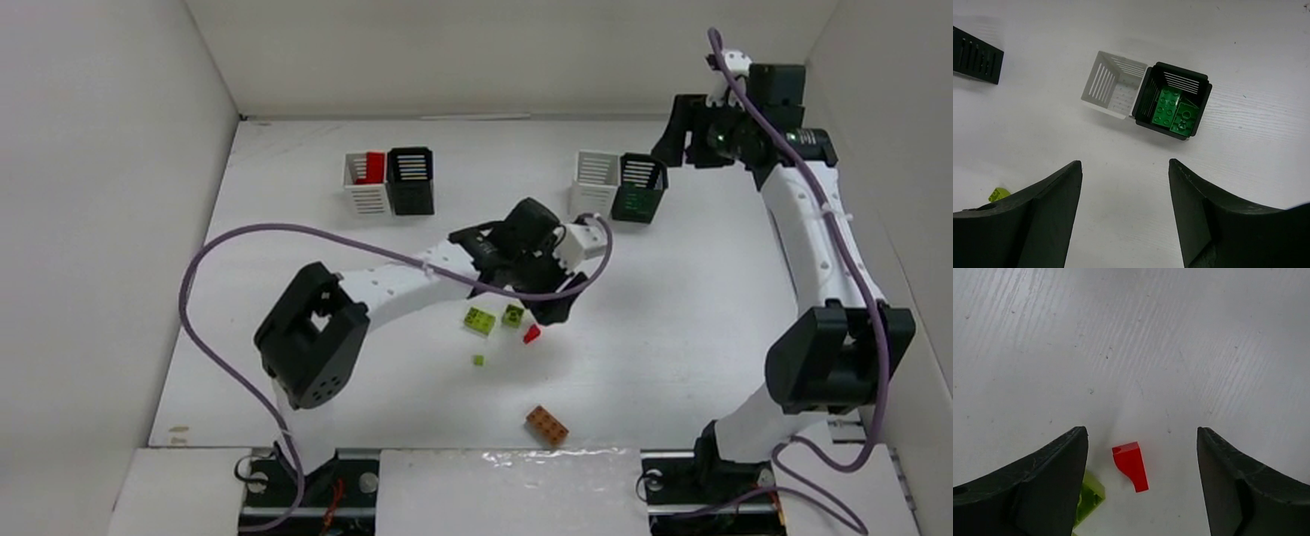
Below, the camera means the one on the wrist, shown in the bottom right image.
Measured from the camera, the red lego located at <1130, 466> is 213 mm away.
Taking its longest dimension, the red lego located at <1130, 466> measures about 34 mm.
In reality, the red lego located at <1130, 466> is 17 mm wide.
